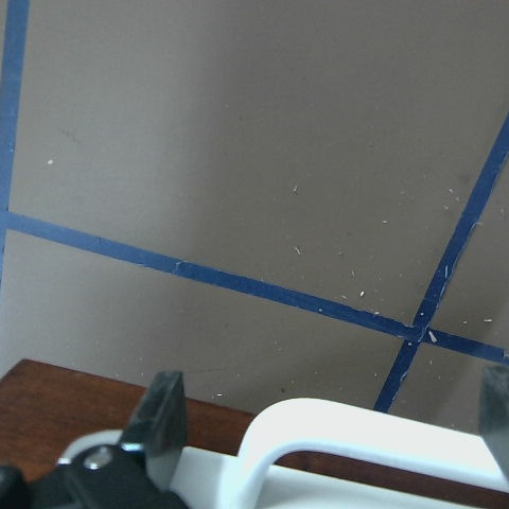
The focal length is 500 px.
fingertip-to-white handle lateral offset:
Left: 1.2 cm.
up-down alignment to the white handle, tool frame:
Down: 1.4 cm.
